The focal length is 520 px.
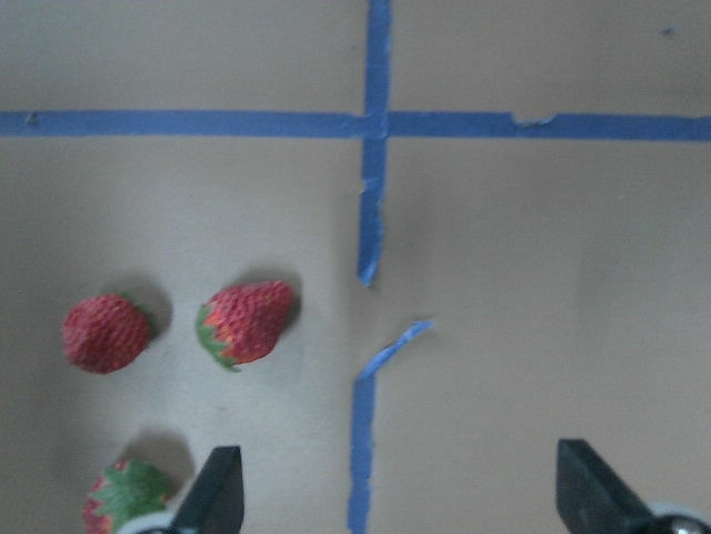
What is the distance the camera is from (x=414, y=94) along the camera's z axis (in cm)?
20.2

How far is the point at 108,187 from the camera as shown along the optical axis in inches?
8.25

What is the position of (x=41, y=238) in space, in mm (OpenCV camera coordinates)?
(-131, -12, 213)

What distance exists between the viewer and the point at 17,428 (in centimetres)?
22.4

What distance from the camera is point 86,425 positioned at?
0.731 feet

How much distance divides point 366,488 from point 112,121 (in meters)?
0.185

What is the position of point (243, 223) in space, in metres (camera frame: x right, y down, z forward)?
(-0.046, -0.019, 0.210)

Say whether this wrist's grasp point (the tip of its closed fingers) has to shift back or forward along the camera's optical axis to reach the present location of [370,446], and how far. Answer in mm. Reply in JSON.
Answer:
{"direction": "forward", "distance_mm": 60}

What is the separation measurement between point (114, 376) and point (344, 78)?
0.514 ft

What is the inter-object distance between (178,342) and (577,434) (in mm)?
173

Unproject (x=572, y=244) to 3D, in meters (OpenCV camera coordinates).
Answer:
(0.087, -0.010, 0.208)

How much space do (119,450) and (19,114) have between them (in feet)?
0.478

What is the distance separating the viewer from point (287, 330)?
0.216 meters

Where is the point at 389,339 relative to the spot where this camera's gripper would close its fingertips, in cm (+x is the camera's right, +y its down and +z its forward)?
(0.1, -2.8, 5.5)

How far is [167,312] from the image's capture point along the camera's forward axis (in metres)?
0.216

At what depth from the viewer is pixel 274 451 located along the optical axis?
22.2 centimetres

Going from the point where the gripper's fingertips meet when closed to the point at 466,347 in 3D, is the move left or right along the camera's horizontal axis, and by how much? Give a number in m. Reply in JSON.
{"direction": "right", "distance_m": 0.033}

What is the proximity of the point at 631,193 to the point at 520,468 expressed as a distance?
0.404ft

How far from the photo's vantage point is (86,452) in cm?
22.4

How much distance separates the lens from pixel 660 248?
20.8 cm

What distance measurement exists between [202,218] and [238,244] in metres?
0.018

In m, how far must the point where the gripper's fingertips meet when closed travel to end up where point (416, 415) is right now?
0.060
